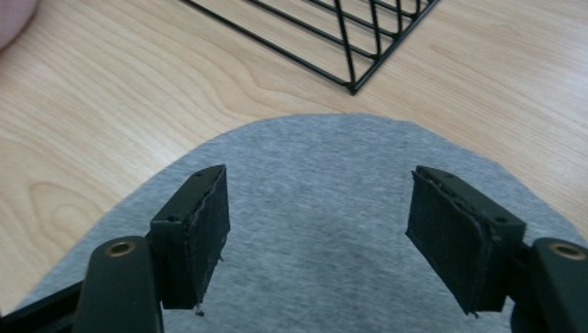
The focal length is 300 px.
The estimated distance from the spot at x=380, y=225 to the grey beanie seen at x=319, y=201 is 3.0 centimetres.
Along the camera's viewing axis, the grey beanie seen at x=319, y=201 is 14.4 centimetres out.
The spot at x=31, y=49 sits 19.3 centimetres from the camera.
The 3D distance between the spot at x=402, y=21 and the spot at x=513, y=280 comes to 21.3 centimetres.
